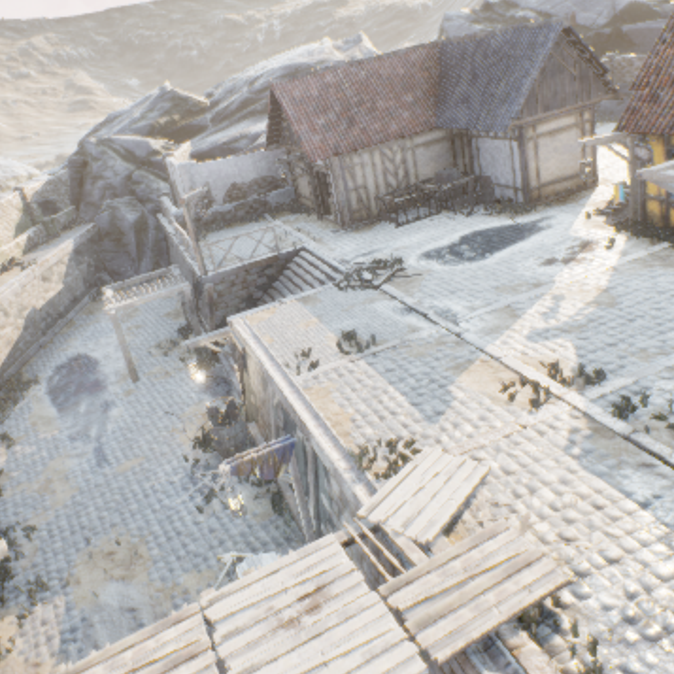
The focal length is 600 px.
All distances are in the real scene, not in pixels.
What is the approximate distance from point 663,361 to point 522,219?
9.76m

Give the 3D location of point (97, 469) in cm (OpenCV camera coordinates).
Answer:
(-722, 386, 1792)

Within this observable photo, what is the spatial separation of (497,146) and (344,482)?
15953 millimetres

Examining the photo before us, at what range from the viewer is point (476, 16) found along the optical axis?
3942cm

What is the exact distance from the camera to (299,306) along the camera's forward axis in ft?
58.2

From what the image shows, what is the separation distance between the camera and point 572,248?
17909mm

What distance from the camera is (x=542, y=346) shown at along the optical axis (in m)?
13.4

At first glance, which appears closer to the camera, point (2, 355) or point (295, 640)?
point (295, 640)

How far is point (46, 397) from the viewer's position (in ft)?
74.3

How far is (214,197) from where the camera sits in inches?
1100

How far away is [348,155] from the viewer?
74.8 feet

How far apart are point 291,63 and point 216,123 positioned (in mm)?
6759

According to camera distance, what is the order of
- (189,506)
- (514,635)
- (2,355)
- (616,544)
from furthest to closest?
(2,355)
(189,506)
(616,544)
(514,635)

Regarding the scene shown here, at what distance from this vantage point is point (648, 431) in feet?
34.4

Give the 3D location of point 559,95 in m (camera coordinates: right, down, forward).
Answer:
(7.54, -8.37, 20.75)

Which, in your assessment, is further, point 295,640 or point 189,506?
point 189,506

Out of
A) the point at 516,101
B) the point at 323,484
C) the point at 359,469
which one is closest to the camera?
the point at 359,469

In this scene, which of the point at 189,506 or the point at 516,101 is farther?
the point at 516,101

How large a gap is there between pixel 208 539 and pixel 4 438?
10187 millimetres

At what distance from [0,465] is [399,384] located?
45.3ft

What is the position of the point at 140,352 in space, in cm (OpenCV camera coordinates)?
(-832, 55, 2484)

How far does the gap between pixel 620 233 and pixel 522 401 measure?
9069mm

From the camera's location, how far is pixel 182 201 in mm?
20434
